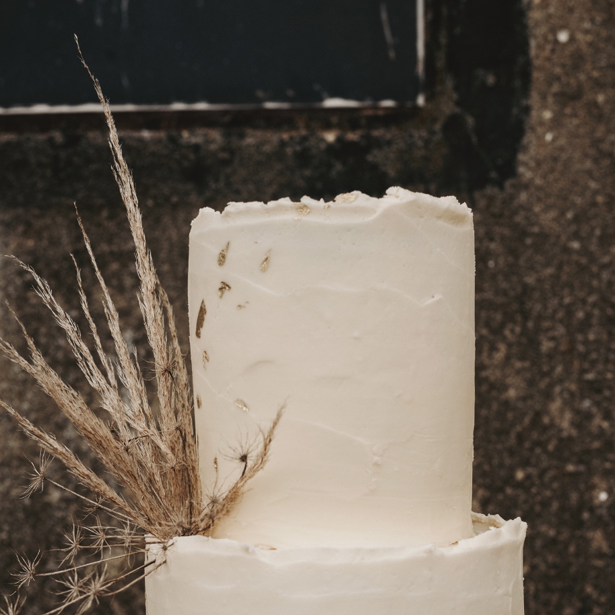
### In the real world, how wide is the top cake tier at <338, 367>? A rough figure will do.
16 centimeters

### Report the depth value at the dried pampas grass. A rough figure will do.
101 centimeters

